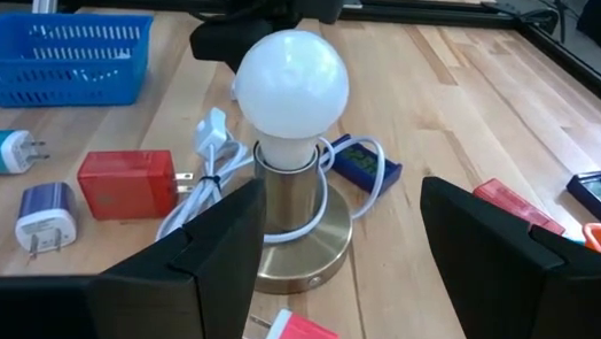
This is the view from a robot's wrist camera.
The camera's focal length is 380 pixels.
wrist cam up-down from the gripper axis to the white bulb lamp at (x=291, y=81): 1.7 centimetres up
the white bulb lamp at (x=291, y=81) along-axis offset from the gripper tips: 8.3 centimetres
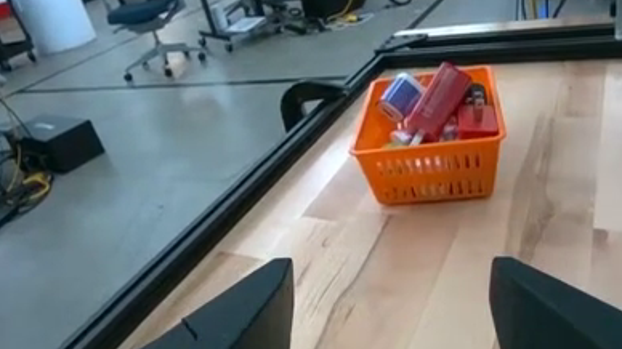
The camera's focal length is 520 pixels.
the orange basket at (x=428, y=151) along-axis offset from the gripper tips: 26.5 centimetres
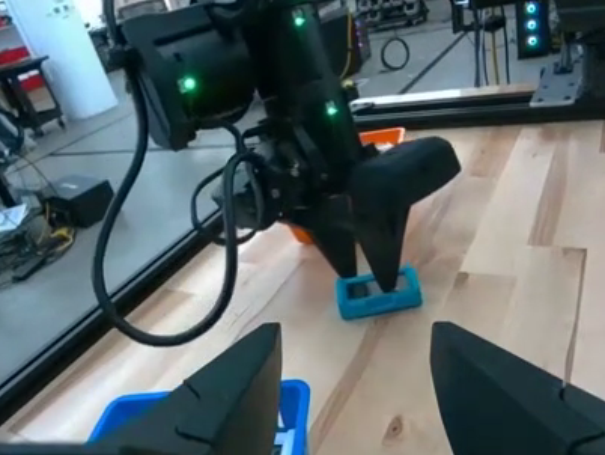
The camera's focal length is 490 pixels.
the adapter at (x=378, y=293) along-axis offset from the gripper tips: 24.0 centimetres
